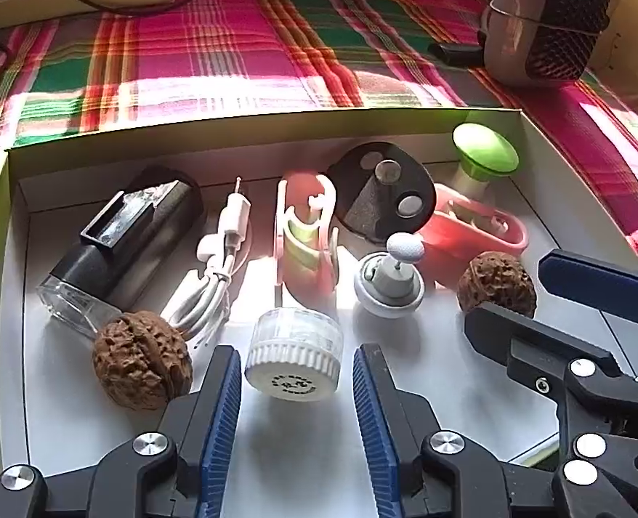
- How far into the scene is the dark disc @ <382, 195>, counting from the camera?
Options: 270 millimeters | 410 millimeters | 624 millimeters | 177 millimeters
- 177 millimeters
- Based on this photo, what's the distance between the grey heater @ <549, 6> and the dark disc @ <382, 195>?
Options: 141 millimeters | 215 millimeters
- 215 millimeters
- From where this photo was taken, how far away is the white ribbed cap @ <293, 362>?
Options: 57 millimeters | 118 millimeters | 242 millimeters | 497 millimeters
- 118 millimeters
